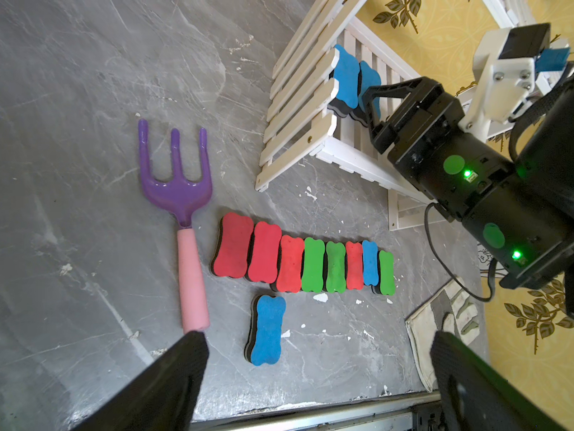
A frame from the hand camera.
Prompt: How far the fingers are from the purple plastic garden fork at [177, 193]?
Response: 24.8 centimeters.

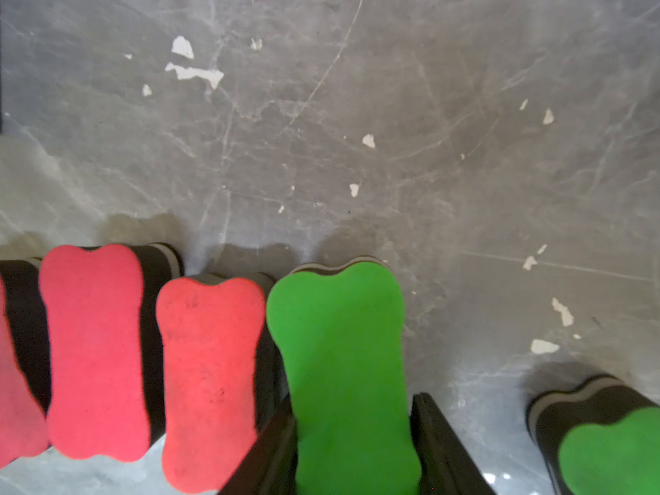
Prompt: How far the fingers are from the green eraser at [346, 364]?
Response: 2.7 centimeters.

